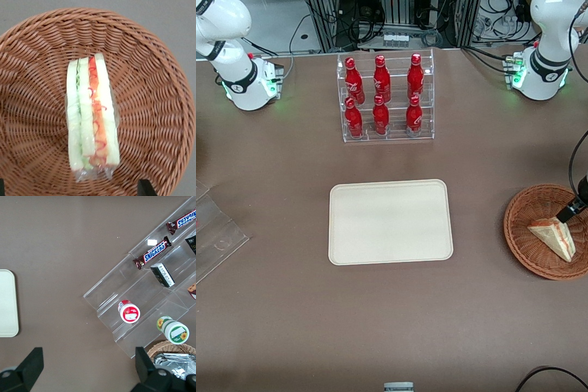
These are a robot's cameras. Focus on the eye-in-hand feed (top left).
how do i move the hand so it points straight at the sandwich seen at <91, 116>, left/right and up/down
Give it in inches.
Right 0.6 inches; up 1.5 inches
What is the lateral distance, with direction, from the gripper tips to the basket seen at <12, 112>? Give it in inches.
Left 3.8 inches
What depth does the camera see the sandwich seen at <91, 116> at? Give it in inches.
8.6 inches
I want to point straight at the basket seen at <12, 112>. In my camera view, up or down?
Up
